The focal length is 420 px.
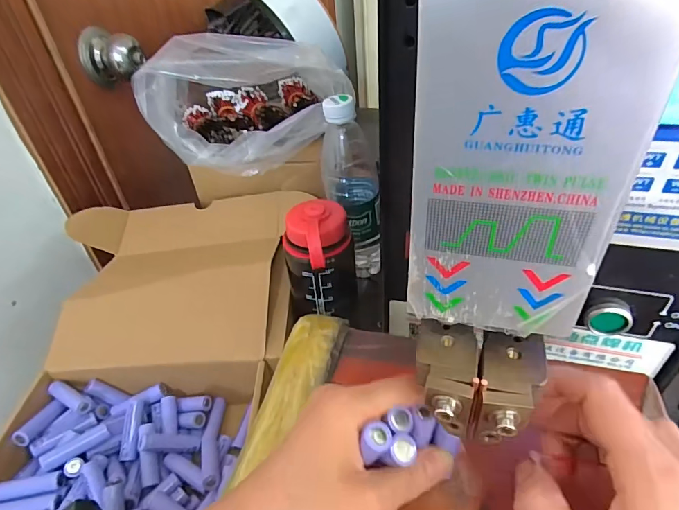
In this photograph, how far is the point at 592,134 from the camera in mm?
122

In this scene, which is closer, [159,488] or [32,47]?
[159,488]

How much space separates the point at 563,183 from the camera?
0.133 metres

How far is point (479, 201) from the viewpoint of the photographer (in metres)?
0.145

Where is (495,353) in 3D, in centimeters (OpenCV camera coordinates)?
(7.2, 4.5, 19.3)

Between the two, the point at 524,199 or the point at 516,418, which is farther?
the point at 516,418

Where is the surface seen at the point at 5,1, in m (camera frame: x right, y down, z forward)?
(-0.359, -0.273, 0.451)

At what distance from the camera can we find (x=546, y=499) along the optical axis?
18.0cm

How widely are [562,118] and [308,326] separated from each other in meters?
0.247

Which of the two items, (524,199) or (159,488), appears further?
(159,488)

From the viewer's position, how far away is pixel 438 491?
0.239 m

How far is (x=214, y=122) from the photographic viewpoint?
1.802ft

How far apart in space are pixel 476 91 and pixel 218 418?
0.376 metres

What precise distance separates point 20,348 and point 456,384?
1.866 ft

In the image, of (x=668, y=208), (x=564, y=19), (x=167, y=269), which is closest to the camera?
(x=564, y=19)

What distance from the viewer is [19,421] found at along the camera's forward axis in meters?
0.361

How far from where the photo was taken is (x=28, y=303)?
532 millimetres

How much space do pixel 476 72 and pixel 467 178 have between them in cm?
3.4

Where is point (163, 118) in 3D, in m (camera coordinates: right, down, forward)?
(-0.199, -0.155, 0.474)

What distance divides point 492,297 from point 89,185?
0.585 meters

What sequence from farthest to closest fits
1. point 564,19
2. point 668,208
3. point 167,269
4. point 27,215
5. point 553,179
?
point 27,215
point 167,269
point 668,208
point 553,179
point 564,19

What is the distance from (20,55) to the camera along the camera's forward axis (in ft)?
1.544
